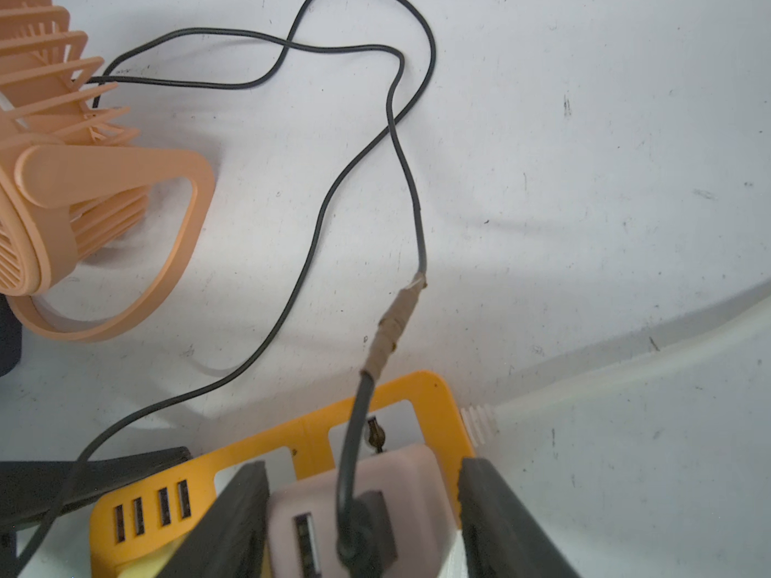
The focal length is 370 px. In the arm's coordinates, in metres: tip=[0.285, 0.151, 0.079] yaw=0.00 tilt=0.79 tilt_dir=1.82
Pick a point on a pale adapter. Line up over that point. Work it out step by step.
Pale adapter: pixel (409, 489)
Where the gripper would land: (353, 474)
Gap right in the image ≈ 0.015 m
Gap up in the image ≈ 0.001 m
Image right, in the arm's axes = (cos(yaw), sin(yaw)) = (cos(0.00), sin(0.00)) = (1.000, 0.000)
Image up, in the arm's axes = (-sin(yaw), cos(yaw)) = (0.000, 1.000)
Move = gap right * image right + gap up * image up = 0.015 * (1.000, 0.000) + 0.001 * (0.000, 1.000) = (0.015, 0.001) m
New position = tip + move = (0.285, 0.151) + (0.015, 0.001) = (0.300, 0.152) m
Distance to move = sqrt(0.015^2 + 0.001^2) = 0.015 m
Lined up before the move (within 0.02 m)? 0.015 < 0.02, so yes
